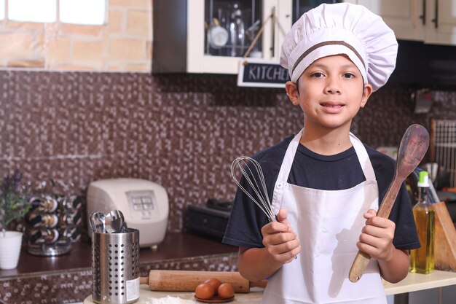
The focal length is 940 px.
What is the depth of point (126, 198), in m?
3.203
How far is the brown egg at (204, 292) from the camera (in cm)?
222.4
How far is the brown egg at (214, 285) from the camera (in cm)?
225.5
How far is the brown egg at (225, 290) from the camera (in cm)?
222.2
